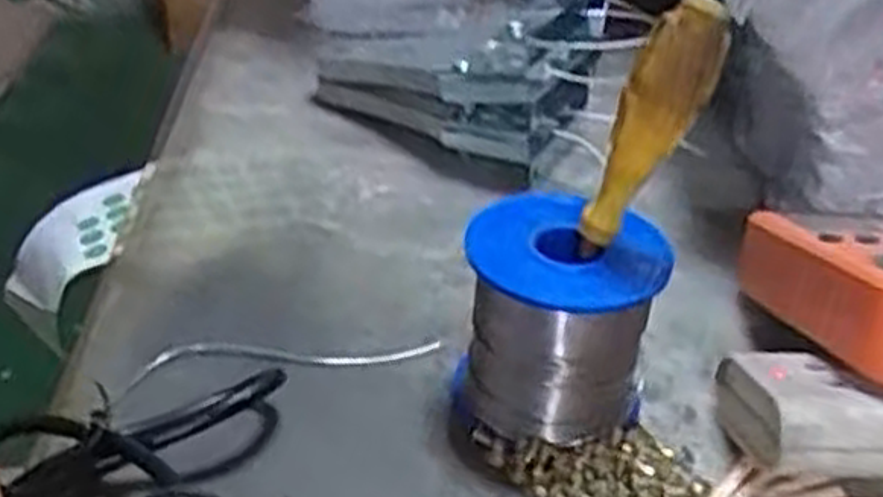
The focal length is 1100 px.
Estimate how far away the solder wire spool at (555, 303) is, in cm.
37.1
